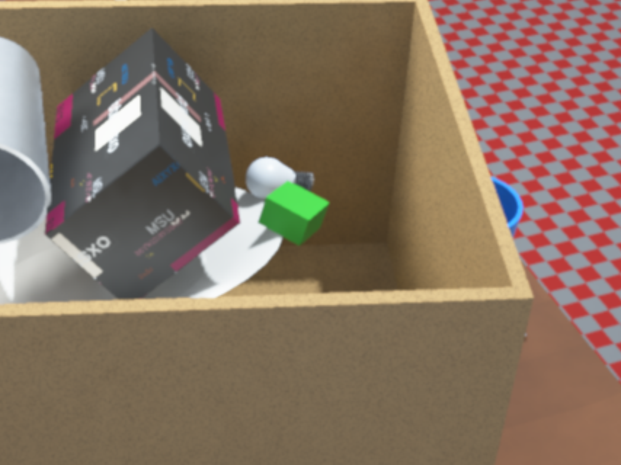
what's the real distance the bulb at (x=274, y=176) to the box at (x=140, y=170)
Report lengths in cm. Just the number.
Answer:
14.6
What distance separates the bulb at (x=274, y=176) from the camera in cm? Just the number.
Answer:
79.0
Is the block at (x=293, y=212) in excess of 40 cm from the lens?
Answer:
yes
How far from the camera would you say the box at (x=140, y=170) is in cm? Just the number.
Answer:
66.2
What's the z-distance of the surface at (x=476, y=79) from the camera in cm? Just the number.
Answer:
269.2
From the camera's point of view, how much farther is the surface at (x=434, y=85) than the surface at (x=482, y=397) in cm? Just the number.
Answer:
12.5
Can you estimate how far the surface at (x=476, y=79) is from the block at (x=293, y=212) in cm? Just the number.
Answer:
202.8
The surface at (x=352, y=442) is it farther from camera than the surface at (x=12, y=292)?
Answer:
no
